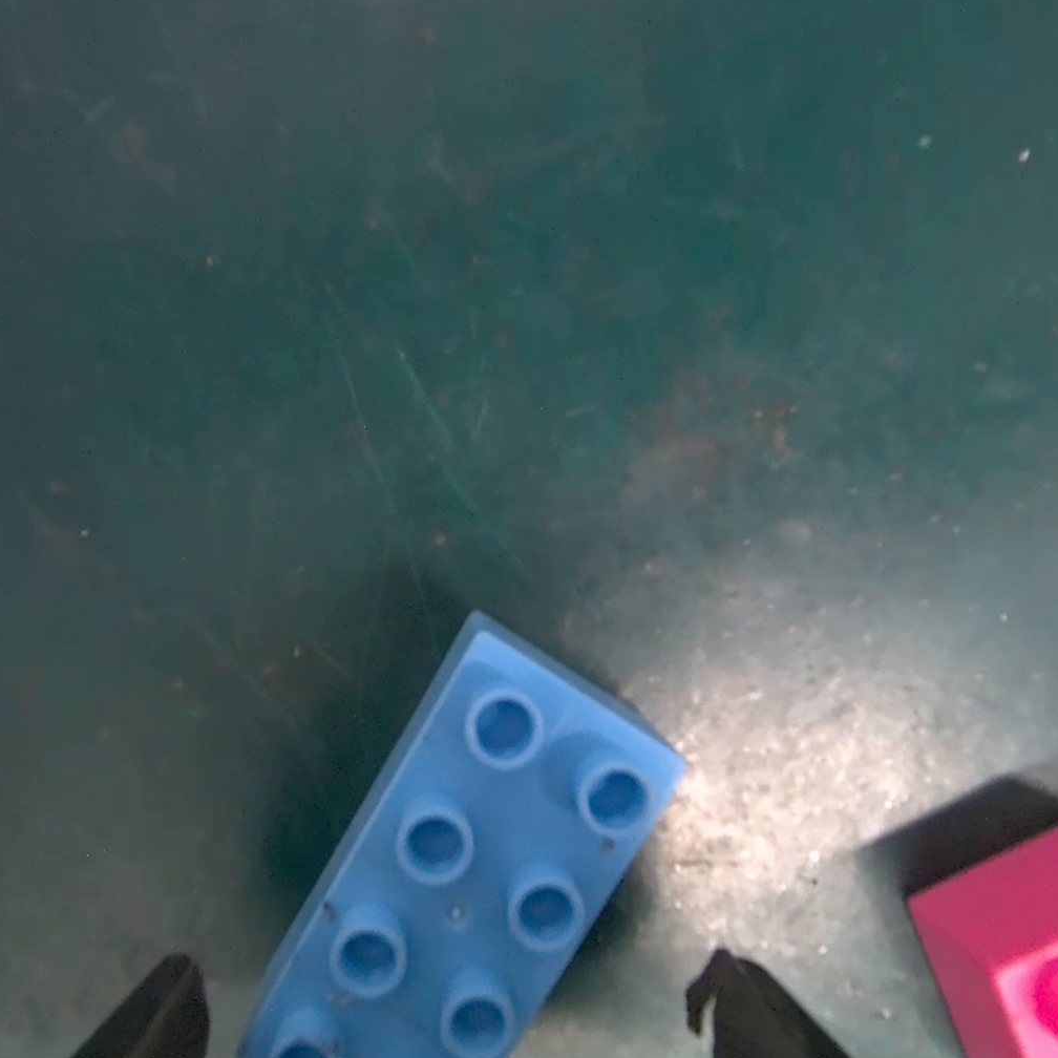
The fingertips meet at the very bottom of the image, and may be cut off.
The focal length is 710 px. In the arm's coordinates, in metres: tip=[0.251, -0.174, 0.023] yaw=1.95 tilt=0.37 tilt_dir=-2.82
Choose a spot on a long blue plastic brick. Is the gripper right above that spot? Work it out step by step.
Long blue plastic brick: pixel (461, 889)
Spot straight below the gripper: (457, 1008)
Error right in the picture ≈ 0.000 m
Error up in the picture ≈ 0.019 m
Picture right, in the arm's axes = (cos(yaw), sin(yaw)) = (cos(1.95), sin(1.95)) = (-0.370, 0.929)
Picture up, in the arm's axes = (-sin(yaw), cos(yaw)) = (-0.929, -0.370)
Move = error right × picture right + error up × picture up = 0.000 × (-0.370, 0.929) + 0.019 × (-0.929, -0.370) = (-0.018, -0.007) m
New position = tip + move = (0.251, -0.174) + (-0.018, -0.007) = (0.233, -0.181) m
Length of the move = √((-0.018)² + (-0.007)²) = 0.019 m
Lined up (within 0.02 m)? 0.019 < 0.02, so yes
